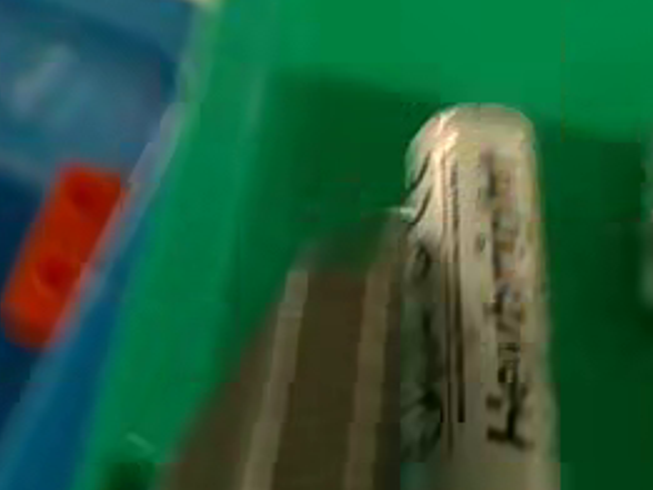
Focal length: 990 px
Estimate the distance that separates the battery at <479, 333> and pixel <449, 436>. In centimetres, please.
1.2

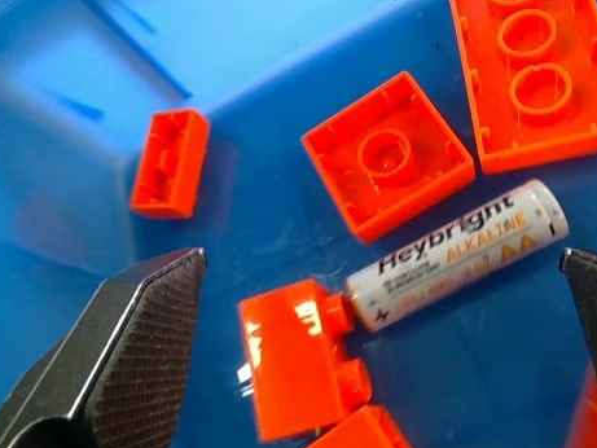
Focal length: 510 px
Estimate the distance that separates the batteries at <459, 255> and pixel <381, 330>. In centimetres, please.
2.9

